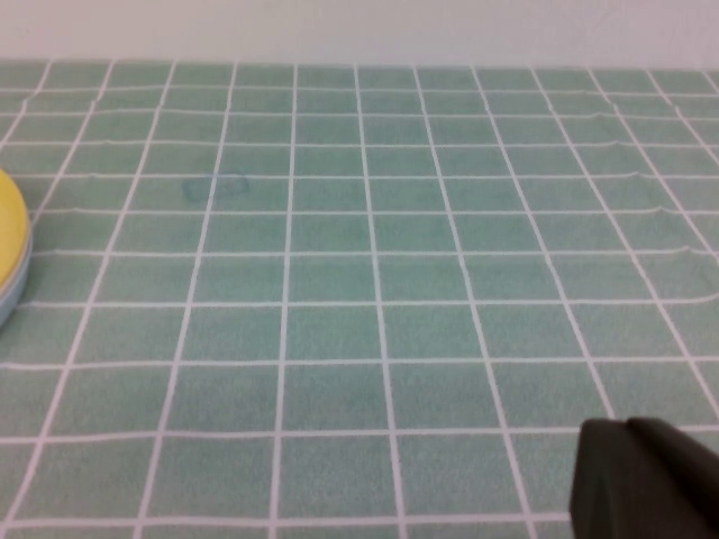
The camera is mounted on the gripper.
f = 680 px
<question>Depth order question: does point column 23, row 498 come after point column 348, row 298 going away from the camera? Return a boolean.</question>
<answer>False</answer>
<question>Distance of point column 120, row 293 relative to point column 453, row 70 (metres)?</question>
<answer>0.345 meters.</answer>
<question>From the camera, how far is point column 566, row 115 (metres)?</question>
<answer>0.524 meters.</answer>
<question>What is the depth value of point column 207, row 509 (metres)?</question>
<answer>0.273 meters.</answer>
